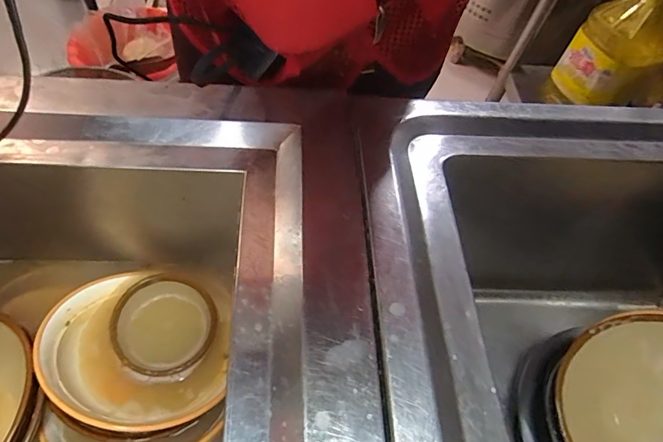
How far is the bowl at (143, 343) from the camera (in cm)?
48.3
